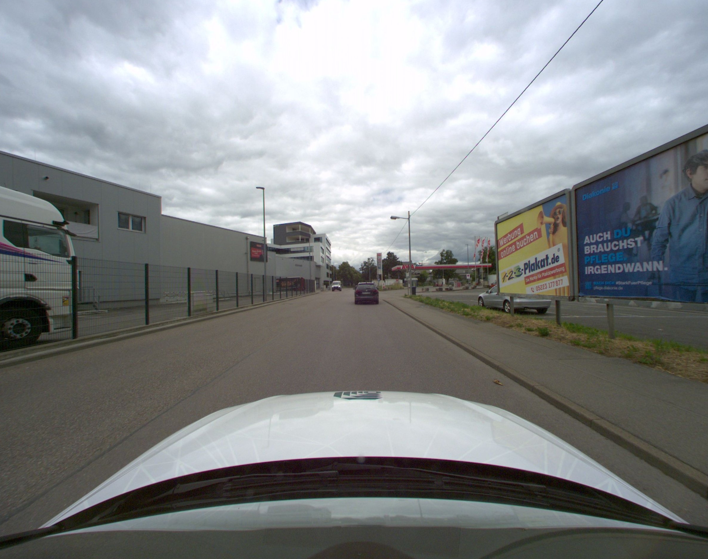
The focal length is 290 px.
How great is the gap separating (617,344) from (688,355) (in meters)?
0.97

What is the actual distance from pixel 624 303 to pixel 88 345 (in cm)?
1210

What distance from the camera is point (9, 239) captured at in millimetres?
6477

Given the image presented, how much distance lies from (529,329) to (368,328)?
4731 millimetres

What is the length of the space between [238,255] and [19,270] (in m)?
37.0

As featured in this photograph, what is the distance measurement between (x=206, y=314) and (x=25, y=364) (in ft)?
25.8

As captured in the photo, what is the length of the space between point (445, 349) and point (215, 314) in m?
11.8

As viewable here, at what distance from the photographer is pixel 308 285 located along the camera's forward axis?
42761 mm

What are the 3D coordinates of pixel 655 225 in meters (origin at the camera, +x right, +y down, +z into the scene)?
(5.33, -0.94, 5.12)

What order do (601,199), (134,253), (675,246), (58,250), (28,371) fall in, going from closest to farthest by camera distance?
(675,246) < (28,371) < (601,199) < (58,250) < (134,253)

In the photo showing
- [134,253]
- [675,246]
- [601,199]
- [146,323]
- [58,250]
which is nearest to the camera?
[675,246]

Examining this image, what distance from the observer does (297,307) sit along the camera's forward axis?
18969 mm

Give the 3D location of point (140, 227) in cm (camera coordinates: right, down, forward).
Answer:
(-1808, -438, 2439)

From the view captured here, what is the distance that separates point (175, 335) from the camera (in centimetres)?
901

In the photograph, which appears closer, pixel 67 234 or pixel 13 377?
pixel 13 377

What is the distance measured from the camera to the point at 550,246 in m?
7.87

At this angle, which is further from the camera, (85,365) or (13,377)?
(85,365)

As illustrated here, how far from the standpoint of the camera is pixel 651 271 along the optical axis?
5.22 m

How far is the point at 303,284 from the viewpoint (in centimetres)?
3947

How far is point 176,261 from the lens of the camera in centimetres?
3337

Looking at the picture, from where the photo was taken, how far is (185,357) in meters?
6.18

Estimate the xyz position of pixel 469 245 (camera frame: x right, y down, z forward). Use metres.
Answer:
(21.74, -6.37, 54.40)

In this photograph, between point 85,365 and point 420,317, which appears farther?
point 420,317
